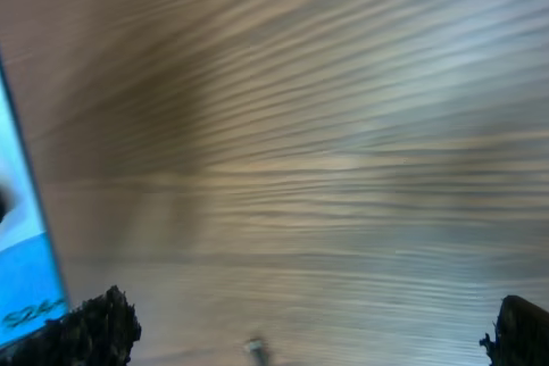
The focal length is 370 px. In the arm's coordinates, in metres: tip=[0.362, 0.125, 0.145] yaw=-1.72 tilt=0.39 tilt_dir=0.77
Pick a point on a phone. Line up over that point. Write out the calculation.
Phone: at (13, 297)
Spot straight below the gripper: (395, 188)
Gap right in the picture ≈ -0.149 m
Gap up in the picture ≈ -0.031 m
Picture right, in the arm's axes = (cos(yaw), sin(yaw)) = (cos(-1.72), sin(-1.72)) = (-0.149, -0.989)
Picture up, in the arm's axes = (-sin(yaw), cos(yaw)) = (0.989, -0.149)
Move = gap right · picture right + gap up · picture up = -0.149 · (-0.149, -0.989) + (-0.031) · (0.989, -0.149) = (-0.008, 0.152) m
New position = tip + move = (0.362, 0.125) + (-0.008, 0.152) = (0.354, 0.277) m
Length of the move = √((-0.008)² + 0.152²) = 0.152 m
Lined up to begin with (within 0.02 m)? 0.152 ≥ 0.02, so no
